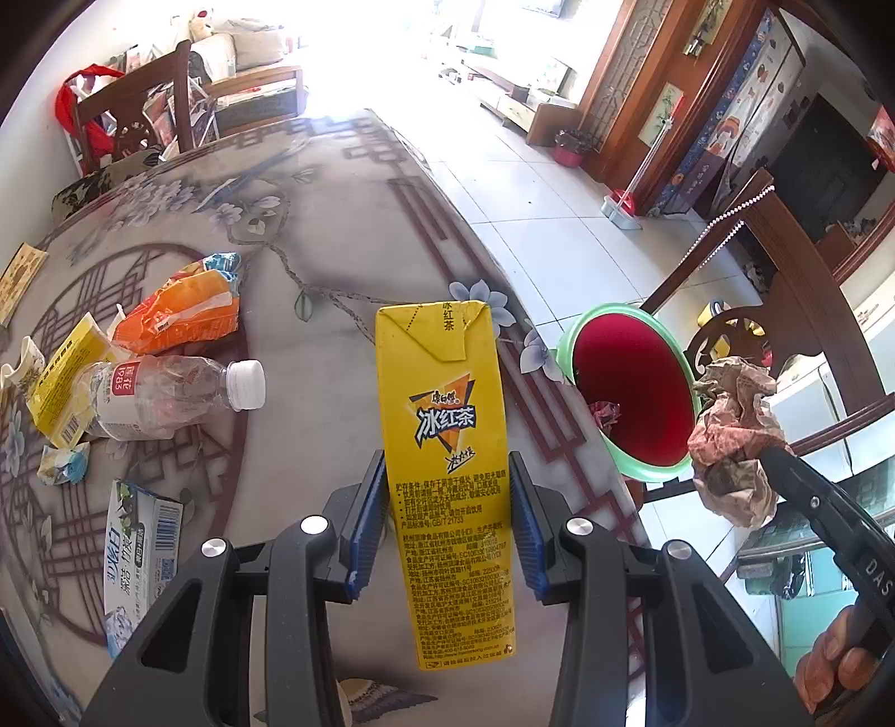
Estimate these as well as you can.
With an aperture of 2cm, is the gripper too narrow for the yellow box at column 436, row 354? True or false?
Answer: true
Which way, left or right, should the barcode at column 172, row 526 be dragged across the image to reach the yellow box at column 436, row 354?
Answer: right
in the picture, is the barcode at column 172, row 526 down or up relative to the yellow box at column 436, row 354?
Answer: down
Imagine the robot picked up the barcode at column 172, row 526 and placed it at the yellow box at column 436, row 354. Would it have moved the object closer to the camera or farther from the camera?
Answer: closer
